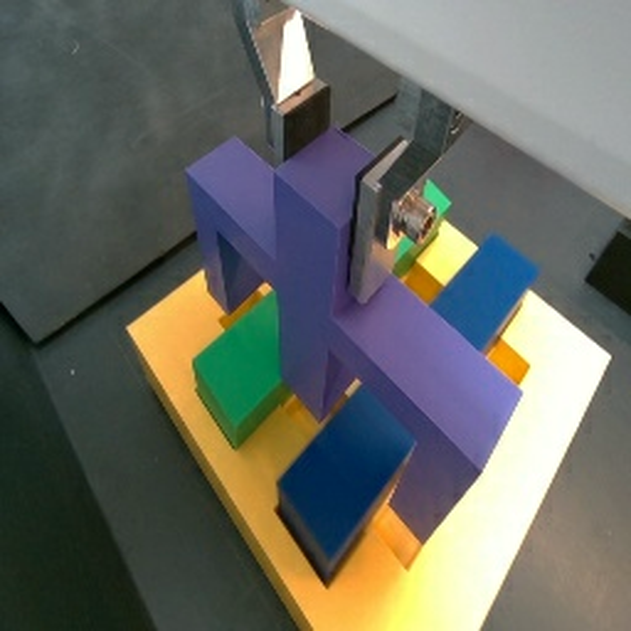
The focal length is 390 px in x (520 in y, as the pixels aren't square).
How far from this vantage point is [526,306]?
0.902 feet

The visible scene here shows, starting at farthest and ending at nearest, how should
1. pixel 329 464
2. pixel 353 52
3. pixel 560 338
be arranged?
pixel 353 52 → pixel 560 338 → pixel 329 464

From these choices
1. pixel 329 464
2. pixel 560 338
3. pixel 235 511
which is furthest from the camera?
pixel 560 338

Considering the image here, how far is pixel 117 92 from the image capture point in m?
0.321

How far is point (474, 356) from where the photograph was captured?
0.138m

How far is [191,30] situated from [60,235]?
0.592 feet

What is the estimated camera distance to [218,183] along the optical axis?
17.8cm

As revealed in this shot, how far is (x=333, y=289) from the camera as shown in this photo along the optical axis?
13.4 centimetres

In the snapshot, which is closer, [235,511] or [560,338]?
[235,511]

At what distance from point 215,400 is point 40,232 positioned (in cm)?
20.2

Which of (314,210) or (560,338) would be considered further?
(560,338)

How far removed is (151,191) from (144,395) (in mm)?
138

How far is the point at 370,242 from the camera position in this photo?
119 millimetres

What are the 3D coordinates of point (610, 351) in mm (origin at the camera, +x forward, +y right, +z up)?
(328, 259, -21)

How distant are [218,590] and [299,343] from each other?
13.8cm

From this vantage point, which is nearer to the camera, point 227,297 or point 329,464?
point 329,464

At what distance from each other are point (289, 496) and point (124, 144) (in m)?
0.271

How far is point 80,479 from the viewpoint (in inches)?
9.84

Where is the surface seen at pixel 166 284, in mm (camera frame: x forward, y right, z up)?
(341, -125, 22)

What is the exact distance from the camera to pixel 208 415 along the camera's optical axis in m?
0.226

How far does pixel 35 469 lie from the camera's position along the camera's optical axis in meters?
0.213

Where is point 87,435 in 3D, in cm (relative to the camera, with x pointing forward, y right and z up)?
(27.3, -15.7, -6.2)

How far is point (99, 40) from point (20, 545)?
289 mm
